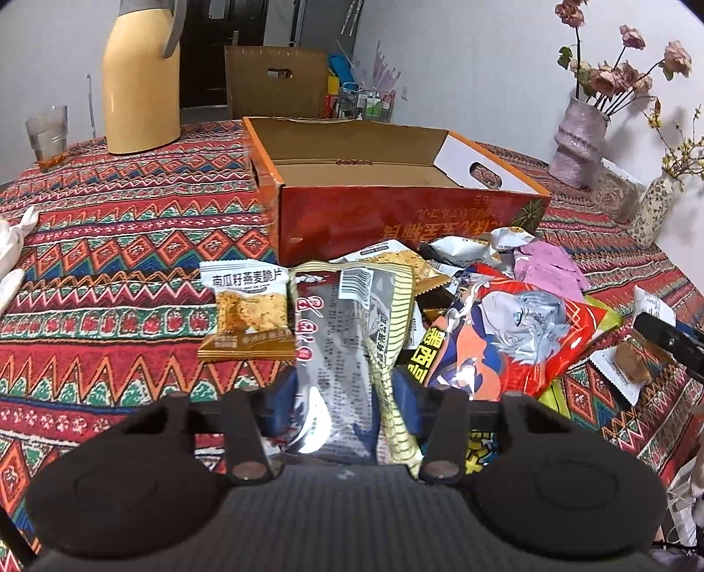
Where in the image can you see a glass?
(46, 137)

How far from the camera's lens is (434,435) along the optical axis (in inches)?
2.90

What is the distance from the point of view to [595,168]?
2.191ft

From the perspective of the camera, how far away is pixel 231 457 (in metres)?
0.063

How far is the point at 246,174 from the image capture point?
388 millimetres

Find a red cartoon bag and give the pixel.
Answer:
(515, 339)

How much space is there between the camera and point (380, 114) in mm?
1936

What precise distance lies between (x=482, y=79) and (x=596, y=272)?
120.2 cm

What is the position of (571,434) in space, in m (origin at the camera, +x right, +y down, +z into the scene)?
(0.057, 0.035, 0.063)

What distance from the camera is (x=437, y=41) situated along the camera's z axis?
52.56 inches

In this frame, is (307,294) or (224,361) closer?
(307,294)

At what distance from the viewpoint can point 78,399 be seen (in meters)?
0.141

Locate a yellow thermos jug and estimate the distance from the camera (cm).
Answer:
(141, 75), 34.5 cm

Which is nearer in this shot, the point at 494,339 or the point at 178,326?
the point at 494,339

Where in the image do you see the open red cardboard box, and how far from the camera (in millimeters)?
(396, 220), 263 millimeters

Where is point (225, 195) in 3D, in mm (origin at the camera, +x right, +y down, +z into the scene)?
(-136, -110, 339)

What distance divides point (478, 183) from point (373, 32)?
8.132ft

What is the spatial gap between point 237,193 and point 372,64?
2437 mm

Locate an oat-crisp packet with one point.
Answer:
(249, 308)

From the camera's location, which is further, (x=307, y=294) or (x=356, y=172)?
(x=356, y=172)

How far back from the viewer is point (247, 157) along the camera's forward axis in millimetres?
410

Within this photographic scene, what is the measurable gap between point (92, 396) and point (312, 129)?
395mm
